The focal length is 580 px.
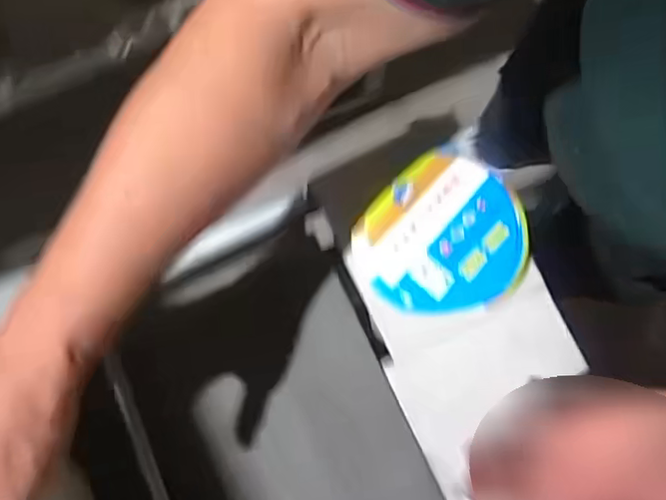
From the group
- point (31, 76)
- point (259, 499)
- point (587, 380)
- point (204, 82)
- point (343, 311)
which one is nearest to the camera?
point (204, 82)

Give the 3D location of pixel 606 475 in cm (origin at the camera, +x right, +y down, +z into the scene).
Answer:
(14.0, 11.5, 29.9)

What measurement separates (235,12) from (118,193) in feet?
0.31

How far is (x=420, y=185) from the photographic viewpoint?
43.0cm

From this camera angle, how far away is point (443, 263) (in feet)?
1.40

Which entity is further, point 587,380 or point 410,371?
point 410,371

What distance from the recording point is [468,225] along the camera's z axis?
42.7cm

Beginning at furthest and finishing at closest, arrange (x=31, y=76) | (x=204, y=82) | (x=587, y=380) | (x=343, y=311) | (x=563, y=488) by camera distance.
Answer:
(x=31, y=76) > (x=343, y=311) > (x=587, y=380) > (x=563, y=488) > (x=204, y=82)

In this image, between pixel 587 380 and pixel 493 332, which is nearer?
pixel 587 380

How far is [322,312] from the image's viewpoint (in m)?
0.46

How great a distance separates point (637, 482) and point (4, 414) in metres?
0.30

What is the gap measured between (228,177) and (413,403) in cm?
24.6

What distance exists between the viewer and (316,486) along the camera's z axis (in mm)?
416

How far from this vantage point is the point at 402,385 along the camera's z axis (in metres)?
0.44

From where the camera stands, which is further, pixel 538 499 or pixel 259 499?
pixel 259 499

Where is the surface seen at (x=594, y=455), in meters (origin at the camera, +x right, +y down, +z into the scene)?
(0.137, 0.108, 0.307)

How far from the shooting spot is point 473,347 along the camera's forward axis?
1.455ft

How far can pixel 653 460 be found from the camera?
0.964ft

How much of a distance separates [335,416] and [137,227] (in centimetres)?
23.7

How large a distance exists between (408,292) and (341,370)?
0.08 m

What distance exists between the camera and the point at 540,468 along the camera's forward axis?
312 millimetres

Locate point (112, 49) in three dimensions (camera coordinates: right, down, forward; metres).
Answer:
(-0.237, -0.216, 0.620)

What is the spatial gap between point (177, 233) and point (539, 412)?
221 millimetres
